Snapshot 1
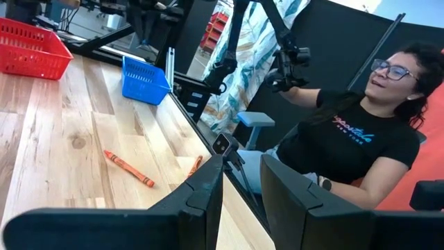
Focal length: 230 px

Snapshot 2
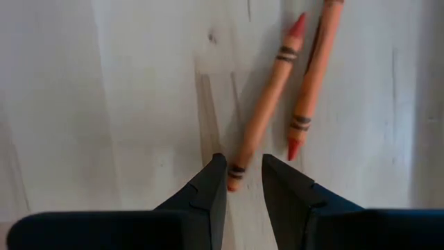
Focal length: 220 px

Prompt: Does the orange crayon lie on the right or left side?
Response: right

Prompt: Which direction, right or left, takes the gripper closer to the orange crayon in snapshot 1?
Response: left

